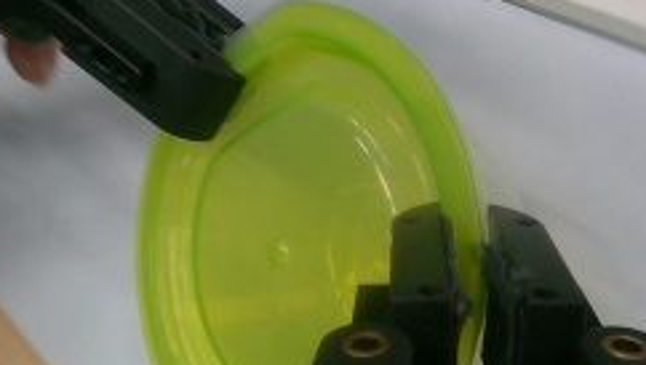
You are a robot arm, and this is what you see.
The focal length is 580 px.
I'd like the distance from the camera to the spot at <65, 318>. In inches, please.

about 8.9 inches

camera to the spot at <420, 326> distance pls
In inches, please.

about 2.9 inches

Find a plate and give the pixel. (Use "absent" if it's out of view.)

<294, 241>

